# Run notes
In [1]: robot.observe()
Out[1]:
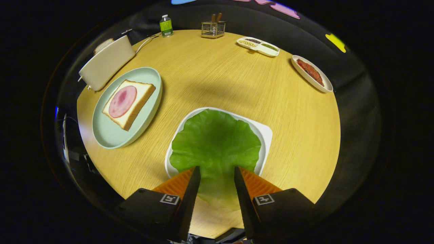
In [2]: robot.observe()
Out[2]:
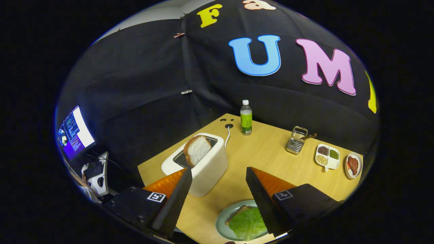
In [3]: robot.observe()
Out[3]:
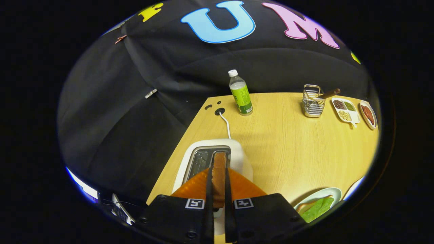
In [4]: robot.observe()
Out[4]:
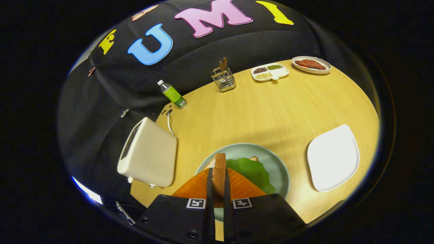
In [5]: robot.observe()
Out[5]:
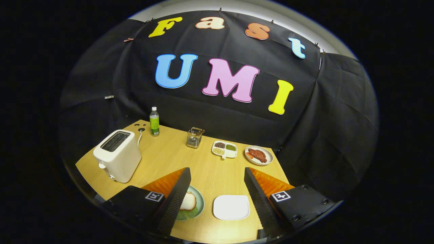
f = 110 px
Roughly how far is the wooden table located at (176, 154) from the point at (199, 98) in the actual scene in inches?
17.7 inches
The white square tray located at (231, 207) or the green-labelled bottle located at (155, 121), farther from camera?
the green-labelled bottle
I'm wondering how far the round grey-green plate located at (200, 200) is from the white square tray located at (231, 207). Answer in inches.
4.6 inches
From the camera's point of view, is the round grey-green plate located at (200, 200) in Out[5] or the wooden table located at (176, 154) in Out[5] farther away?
the wooden table
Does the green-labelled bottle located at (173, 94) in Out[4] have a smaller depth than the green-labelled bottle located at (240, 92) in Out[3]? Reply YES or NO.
NO
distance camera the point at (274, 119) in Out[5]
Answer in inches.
31.0 inches
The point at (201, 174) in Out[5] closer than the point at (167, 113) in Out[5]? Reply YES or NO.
YES
